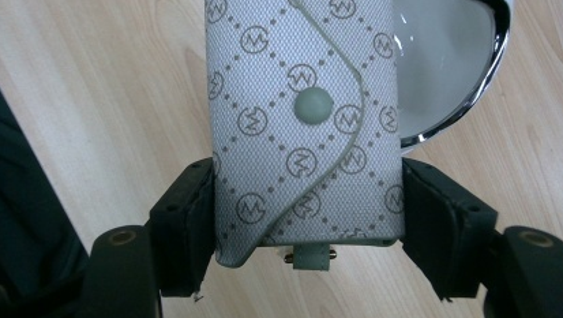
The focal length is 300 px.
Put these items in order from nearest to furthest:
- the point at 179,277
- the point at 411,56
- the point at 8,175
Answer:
the point at 179,277 < the point at 411,56 < the point at 8,175

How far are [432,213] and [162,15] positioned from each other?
224mm

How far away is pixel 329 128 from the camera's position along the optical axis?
0.082 meters

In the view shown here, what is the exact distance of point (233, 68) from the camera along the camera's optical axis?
0.083 m

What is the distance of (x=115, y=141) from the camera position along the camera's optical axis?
0.704ft

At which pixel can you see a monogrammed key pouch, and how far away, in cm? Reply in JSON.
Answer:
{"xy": [304, 118], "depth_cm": 8.1}

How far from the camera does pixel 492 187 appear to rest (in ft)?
0.802

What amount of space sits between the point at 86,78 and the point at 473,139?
30.3cm

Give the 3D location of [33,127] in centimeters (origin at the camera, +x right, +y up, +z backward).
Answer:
(-17.6, 2.2, -20.9)

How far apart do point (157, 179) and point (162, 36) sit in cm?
10.5

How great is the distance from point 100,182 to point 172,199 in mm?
176

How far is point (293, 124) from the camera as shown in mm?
82

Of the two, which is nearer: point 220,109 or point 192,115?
point 220,109

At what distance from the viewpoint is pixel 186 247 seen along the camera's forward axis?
68 millimetres

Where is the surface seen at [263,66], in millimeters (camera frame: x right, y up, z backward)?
(-5, 26, -82)

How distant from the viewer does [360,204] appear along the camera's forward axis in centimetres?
8.3

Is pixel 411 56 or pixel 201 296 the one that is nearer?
pixel 411 56

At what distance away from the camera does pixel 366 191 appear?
3.28 inches
